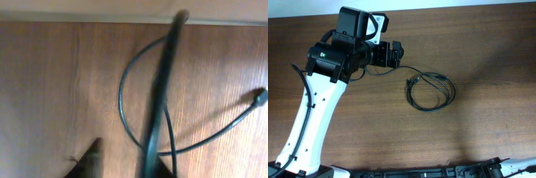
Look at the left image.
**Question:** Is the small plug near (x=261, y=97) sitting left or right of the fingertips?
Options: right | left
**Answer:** right

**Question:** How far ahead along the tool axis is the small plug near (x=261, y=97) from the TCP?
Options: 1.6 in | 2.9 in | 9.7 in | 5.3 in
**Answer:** 5.3 in

